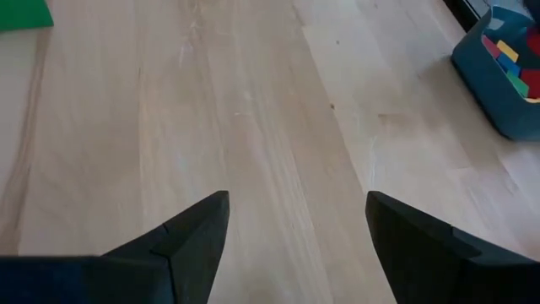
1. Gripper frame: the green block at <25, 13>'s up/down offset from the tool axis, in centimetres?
7.4 centimetres up
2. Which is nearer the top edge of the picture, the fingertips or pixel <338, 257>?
the fingertips
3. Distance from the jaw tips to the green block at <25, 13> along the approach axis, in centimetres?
about 7.1 centimetres
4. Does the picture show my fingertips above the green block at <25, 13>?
no
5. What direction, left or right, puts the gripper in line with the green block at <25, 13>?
left
